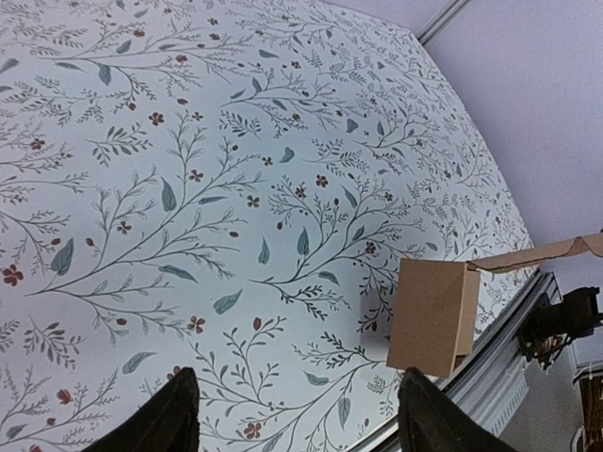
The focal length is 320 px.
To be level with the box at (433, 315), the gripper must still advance 136 mm.
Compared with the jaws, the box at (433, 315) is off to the right.
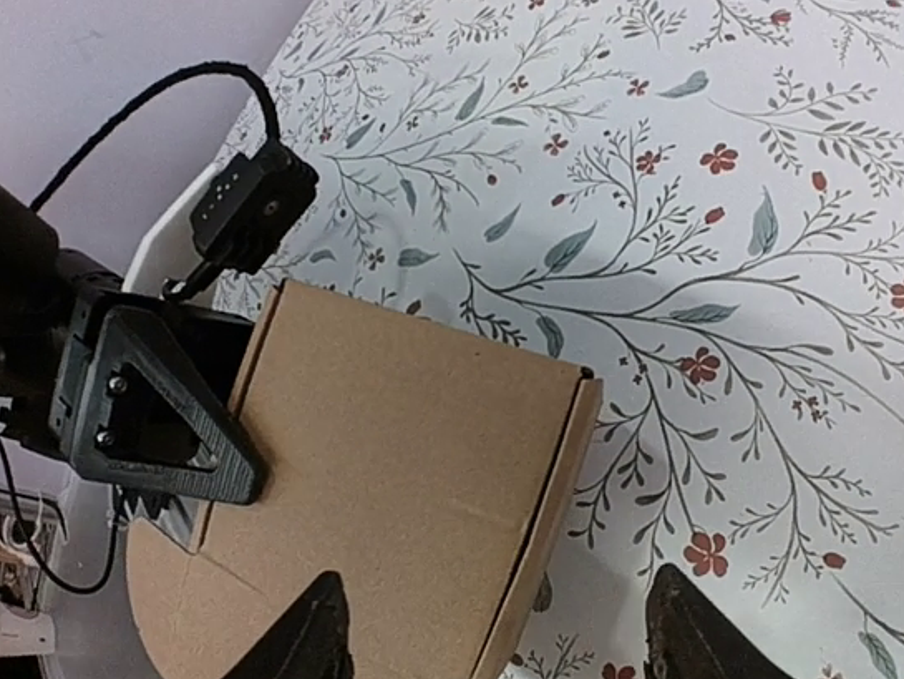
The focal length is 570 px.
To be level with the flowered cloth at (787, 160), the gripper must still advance 162 mm.
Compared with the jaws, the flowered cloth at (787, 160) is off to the right.
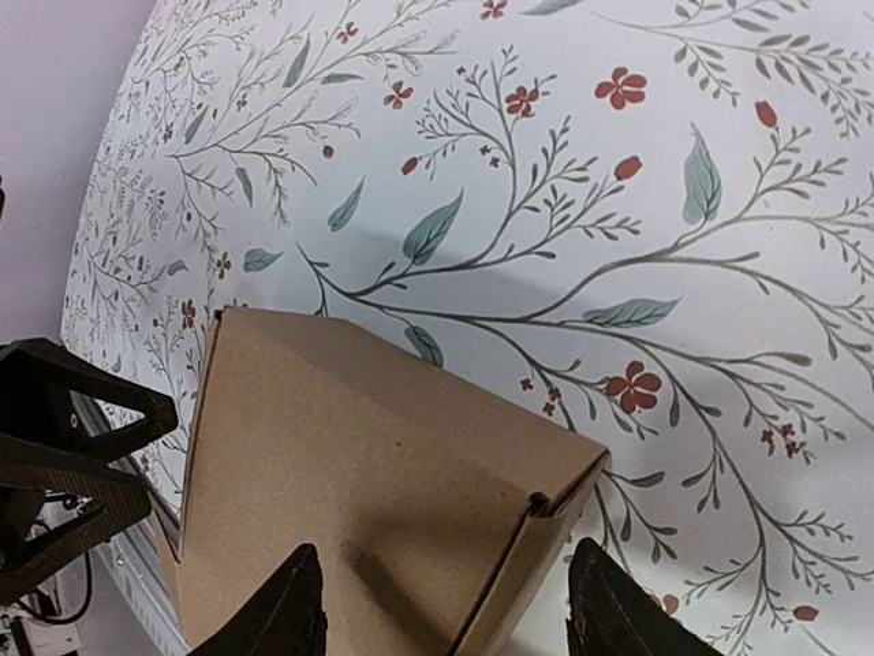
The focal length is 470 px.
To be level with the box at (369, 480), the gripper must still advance 12 mm.
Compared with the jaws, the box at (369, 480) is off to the left.
